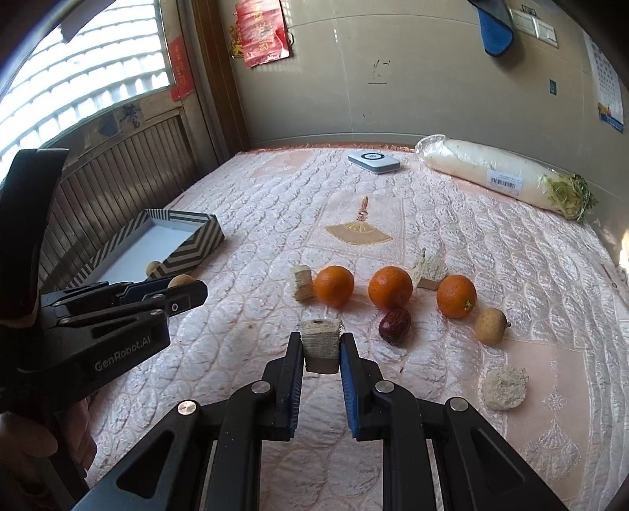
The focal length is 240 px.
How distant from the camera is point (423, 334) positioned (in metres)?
0.163

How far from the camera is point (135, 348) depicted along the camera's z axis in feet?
0.271

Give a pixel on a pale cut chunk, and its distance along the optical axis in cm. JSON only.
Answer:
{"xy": [320, 346], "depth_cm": 11.2}

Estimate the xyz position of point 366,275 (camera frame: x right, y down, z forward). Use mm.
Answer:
(46, -3, 213)

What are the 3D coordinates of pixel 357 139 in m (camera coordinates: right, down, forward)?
(0.127, -0.431, 0.651)

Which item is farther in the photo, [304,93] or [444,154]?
[304,93]

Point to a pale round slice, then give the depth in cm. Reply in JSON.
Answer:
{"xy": [505, 387], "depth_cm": 10.4}

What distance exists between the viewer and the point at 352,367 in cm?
9.0

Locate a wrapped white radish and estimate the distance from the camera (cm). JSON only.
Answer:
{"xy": [495, 173], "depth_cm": 26.1}

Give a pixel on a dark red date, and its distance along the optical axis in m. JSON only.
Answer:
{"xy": [394, 325], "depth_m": 0.155}

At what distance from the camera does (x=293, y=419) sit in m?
0.071

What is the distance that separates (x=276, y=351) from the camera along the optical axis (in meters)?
0.173

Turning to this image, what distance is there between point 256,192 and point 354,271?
0.252m

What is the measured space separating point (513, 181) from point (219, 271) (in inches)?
16.52

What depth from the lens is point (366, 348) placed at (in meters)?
0.164

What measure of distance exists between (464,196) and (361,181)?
16.1 cm

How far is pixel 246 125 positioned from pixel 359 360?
89.0 centimetres

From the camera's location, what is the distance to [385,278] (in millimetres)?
169

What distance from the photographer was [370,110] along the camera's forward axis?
0.568 m

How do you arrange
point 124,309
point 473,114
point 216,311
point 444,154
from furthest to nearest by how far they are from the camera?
point 473,114, point 444,154, point 216,311, point 124,309

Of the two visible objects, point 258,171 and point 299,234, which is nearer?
point 299,234
